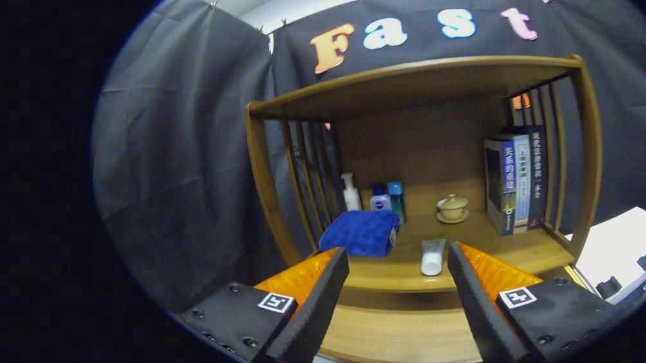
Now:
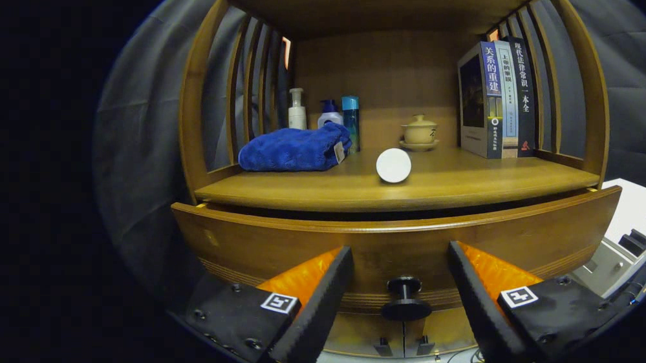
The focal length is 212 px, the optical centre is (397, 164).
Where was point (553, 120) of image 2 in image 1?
[556, 208]
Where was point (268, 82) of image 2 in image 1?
[322, 171]
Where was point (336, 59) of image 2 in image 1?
[376, 141]
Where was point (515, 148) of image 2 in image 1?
[524, 226]
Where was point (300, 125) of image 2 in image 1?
[356, 206]
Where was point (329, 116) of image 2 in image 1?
[379, 199]
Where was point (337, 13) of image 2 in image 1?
[368, 106]
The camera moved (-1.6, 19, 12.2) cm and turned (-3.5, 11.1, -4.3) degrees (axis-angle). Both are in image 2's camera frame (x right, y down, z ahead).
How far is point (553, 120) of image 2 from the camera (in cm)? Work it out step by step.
Same point in image 1: (556, 208)
Lens distortion: too large to triangulate
Estimated depth ≈ 28.1 cm
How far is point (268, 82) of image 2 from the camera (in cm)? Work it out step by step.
Same point in image 1: (322, 171)
Lens distortion: too large to triangulate
Estimated depth ≈ 38.0 cm
